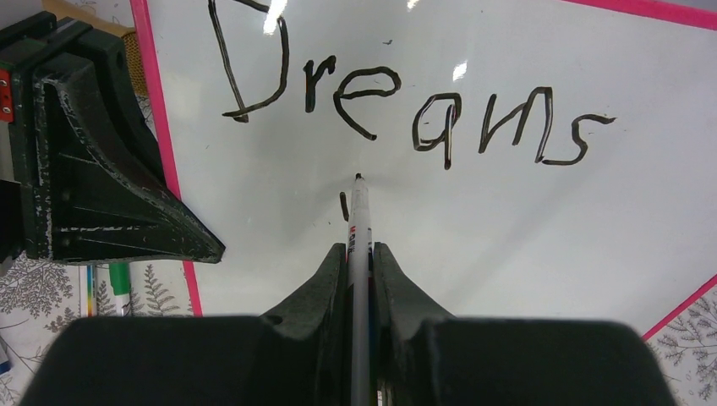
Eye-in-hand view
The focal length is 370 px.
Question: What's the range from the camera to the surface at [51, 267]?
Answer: 29 centimeters.

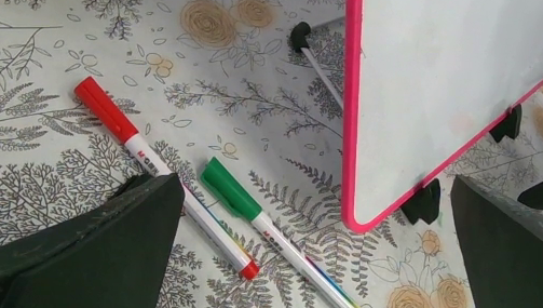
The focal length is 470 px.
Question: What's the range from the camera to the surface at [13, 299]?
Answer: 8 centimeters.

